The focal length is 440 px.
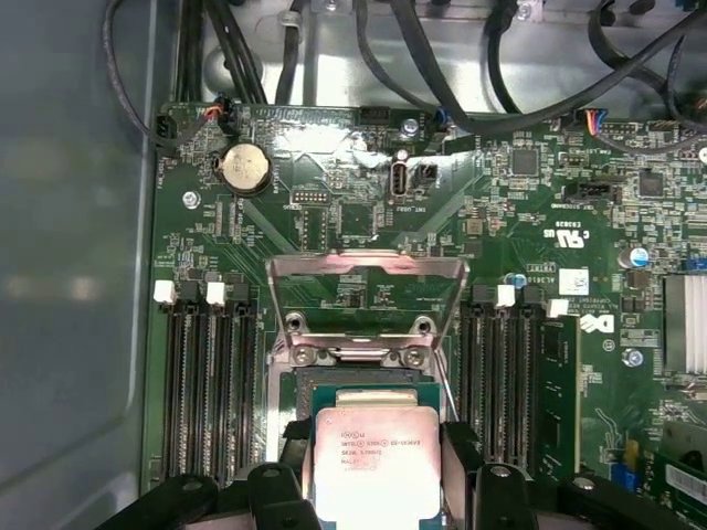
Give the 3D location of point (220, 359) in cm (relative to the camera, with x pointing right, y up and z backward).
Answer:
(-5.6, -3.8, -18.5)

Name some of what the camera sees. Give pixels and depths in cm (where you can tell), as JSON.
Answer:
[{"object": "green board", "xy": [330, 209], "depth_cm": 19.2}, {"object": "metal bracket", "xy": [365, 262]}]

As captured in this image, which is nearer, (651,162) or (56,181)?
(56,181)

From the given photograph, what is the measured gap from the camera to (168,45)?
201 mm

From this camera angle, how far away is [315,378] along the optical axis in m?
0.182

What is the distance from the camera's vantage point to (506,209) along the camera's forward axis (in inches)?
7.63

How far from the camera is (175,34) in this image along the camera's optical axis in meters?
0.206

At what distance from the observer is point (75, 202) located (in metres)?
0.138

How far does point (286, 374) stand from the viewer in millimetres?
185

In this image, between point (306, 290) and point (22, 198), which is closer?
point (22, 198)

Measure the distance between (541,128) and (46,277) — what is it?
19.9cm

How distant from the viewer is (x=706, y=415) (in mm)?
191

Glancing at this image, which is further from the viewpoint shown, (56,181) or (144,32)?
(144,32)

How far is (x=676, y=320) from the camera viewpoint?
0.611 feet

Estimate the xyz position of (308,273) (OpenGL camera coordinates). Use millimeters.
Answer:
(-19, -1, -188)

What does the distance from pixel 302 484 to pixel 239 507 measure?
0.055 feet

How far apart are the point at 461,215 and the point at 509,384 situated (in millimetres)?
76

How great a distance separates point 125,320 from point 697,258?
244mm
